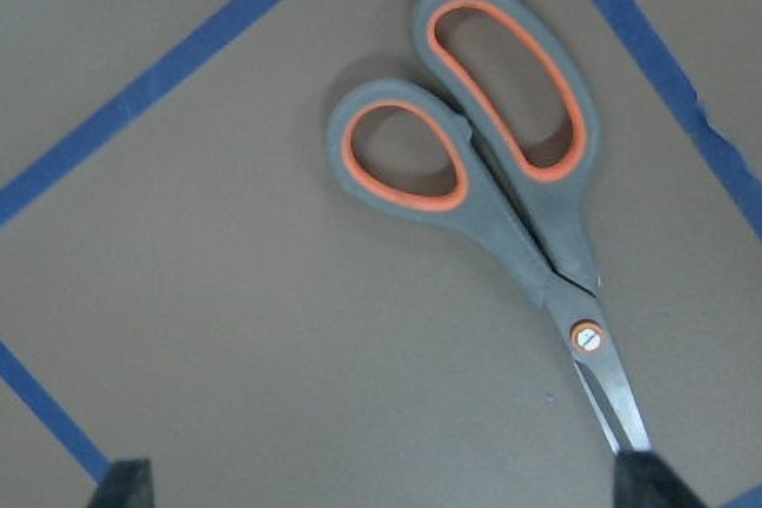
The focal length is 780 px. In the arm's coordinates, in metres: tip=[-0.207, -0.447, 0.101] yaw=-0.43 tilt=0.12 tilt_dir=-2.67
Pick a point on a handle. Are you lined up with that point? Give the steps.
Handle: pixel (548, 193)
Where the gripper would land: (380, 307)
Error right in the image ≈ 0.052 m
Error up in the image ≈ 0.042 m
Image right, in the arm's axes = (cos(yaw), sin(yaw)) = (cos(-0.43), sin(-0.43)) = (0.909, -0.417)
Image up, in the arm's axes = (-sin(yaw), cos(yaw)) = (0.417, 0.909)
Move = error right × image right + error up × image up = 0.052 × (0.909, -0.417) + 0.042 × (0.417, 0.909) = (0.065, 0.016) m
Target = tip + move = (-0.207, -0.447) + (0.065, 0.016) = (-0.142, -0.431) m
Length of the move = √(0.065² + 0.016²) = 0.067 m
Lined up (within 0.02 m)? 0.067 ≥ 0.02, so no
